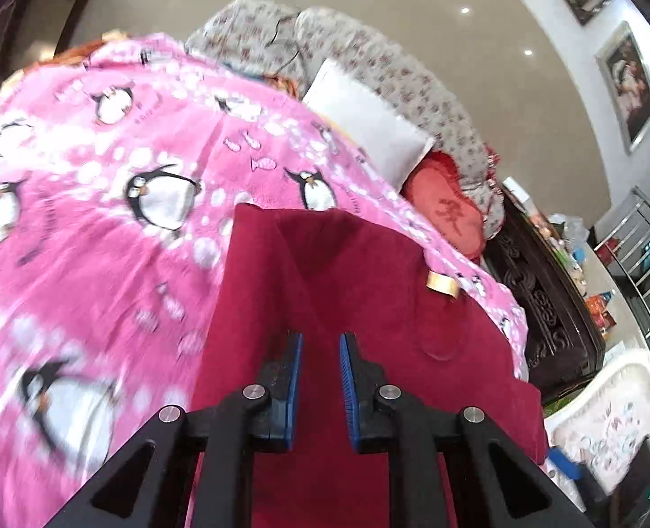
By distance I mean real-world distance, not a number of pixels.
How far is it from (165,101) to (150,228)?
117 millimetres

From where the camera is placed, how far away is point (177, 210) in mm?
157

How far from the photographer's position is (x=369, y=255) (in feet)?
0.721

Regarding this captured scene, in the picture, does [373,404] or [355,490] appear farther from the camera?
[355,490]

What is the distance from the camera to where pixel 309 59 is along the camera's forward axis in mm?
649

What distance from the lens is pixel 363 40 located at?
25.27 inches

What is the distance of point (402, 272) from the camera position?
9.34 inches

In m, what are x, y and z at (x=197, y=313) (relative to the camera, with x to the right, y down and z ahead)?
(-0.073, 0.028, 0.145)

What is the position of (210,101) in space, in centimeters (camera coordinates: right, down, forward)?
(-10.2, -14.8, 20.3)

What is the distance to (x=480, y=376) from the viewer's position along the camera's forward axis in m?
0.254

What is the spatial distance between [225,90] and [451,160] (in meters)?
0.855

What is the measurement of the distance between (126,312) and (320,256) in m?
0.133

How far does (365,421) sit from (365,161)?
43.1 centimetres

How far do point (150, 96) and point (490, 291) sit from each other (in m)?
0.599

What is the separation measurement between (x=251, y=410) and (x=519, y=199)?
1559mm

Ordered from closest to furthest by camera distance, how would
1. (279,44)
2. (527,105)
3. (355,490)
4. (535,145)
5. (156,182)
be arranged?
(355,490) → (156,182) → (279,44) → (527,105) → (535,145)

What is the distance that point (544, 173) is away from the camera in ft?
3.962

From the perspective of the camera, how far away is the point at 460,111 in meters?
0.803

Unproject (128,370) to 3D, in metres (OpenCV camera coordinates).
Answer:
(-0.096, 0.051, 0.102)

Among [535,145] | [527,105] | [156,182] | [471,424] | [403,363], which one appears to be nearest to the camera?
[471,424]

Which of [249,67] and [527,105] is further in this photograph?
[527,105]

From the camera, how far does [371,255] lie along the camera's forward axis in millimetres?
221

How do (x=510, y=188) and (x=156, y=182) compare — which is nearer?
(x=156, y=182)
